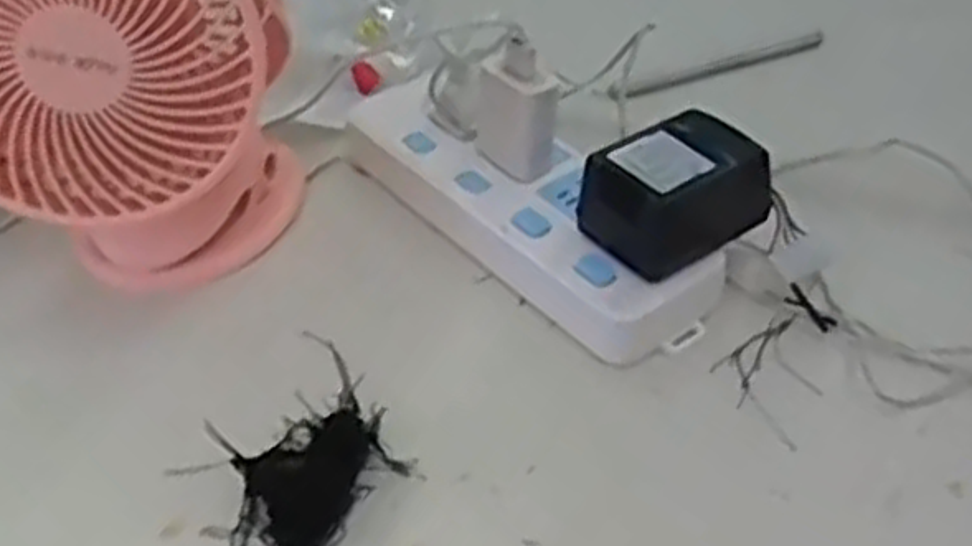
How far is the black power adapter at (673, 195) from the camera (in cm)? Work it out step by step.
Opposite edges: (585, 236), (763, 147)
Physical size ≈ 8.6 cm
Size in pixels = √((763 - 585)² + (236 - 147)²) = 199 px
Focal length ≈ 1140 px
Distance = focal length · physical size / size in pixels = 1140 · 8.6 / 199 = 49.3 cm
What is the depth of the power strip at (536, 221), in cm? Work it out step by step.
Opposite edges: (363, 99), (702, 331)
Physical size ≈ 19.7 cm
Size in pixels = √((702 - 363)² + (331 - 99)²) = 411 px
Distance = focal length · physical size / size in pixels = 1140 · 19.7 / 411 = 54.6 cm
